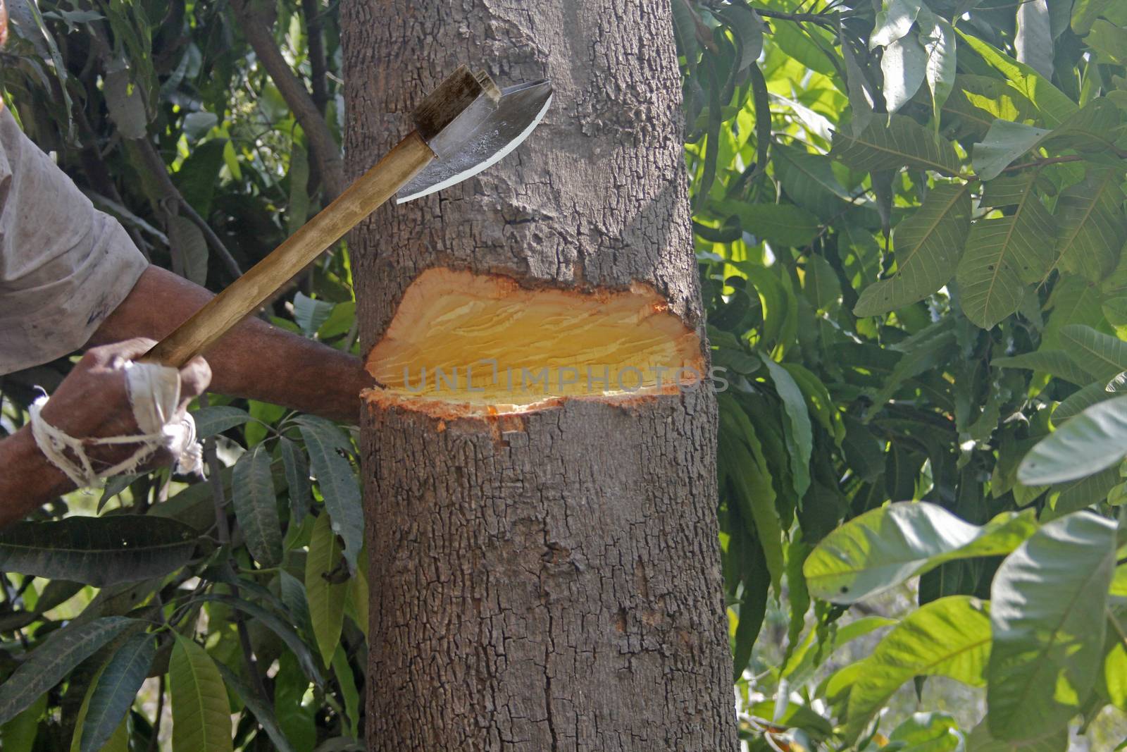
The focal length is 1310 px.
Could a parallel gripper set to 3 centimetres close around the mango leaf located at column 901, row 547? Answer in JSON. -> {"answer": false}
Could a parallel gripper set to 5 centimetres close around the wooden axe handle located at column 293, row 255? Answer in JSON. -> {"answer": true}
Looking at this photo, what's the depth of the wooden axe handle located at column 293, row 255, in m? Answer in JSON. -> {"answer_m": 1.208}
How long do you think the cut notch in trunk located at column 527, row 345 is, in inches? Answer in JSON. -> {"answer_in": 13.4}
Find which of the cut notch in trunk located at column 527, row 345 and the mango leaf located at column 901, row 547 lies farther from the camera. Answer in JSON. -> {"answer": "cut notch in trunk"}
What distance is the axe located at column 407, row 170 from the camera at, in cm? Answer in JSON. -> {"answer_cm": 119.6}
